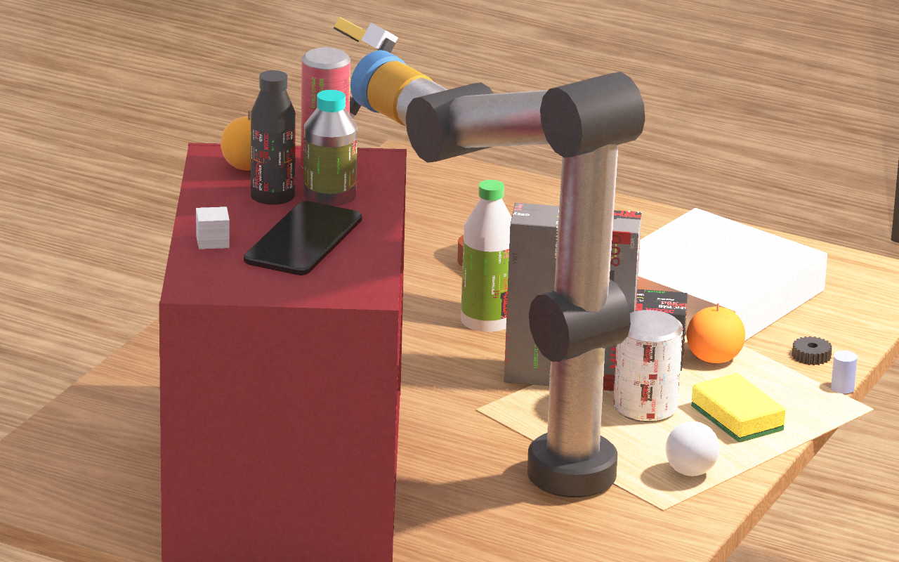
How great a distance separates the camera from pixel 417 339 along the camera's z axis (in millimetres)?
4200

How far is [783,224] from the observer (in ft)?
19.904

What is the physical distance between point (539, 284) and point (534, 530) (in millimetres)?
352

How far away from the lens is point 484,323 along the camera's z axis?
4217mm

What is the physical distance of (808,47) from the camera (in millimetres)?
6766

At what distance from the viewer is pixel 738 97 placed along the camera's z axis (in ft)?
21.474

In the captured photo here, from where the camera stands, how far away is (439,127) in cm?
392.6

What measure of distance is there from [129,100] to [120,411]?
2.486 metres

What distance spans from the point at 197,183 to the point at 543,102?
406 millimetres

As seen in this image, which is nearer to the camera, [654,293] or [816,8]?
[654,293]

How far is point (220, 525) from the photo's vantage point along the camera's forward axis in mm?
3706

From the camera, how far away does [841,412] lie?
4.065 metres

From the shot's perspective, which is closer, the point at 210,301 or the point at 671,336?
the point at 210,301

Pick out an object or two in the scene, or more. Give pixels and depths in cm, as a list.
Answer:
- bottle [272, 141]: 377.0 cm

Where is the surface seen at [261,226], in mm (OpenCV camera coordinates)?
(-200, -58, 3756)

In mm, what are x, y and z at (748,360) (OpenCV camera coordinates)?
(353, 93, 4174)

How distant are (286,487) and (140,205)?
7.972 ft

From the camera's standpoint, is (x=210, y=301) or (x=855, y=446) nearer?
(x=210, y=301)
